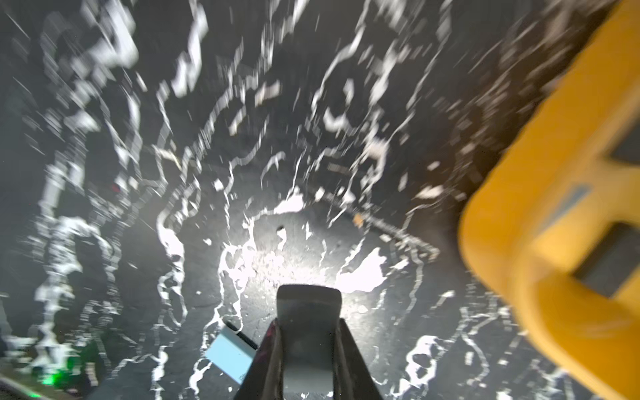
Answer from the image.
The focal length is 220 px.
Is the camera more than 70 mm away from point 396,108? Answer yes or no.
yes
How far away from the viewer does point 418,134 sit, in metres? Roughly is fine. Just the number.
0.15
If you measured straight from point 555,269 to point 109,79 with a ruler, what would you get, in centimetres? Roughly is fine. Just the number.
34
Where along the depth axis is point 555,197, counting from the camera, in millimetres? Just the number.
91
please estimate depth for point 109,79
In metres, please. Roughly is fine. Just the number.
0.16
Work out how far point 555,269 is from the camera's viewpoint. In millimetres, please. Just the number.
157
